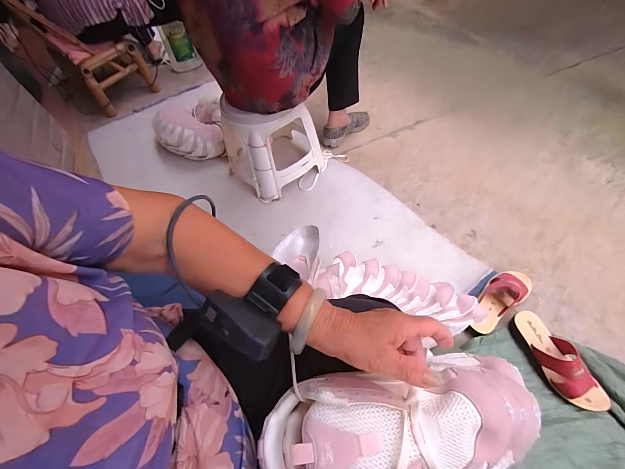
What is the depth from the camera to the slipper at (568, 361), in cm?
69.0
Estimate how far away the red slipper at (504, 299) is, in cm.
78.5
